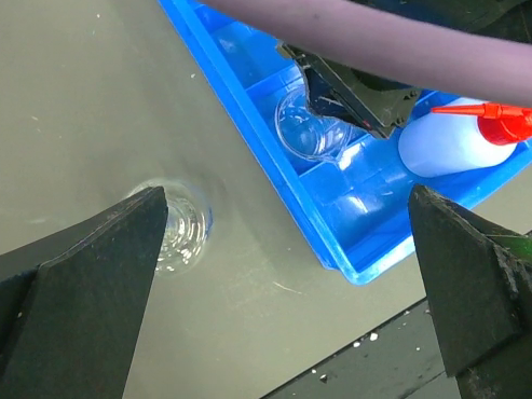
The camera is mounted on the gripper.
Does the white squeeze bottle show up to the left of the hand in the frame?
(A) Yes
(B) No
B
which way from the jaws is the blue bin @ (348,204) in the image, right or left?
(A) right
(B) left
A
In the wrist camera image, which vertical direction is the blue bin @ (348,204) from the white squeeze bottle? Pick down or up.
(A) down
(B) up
A
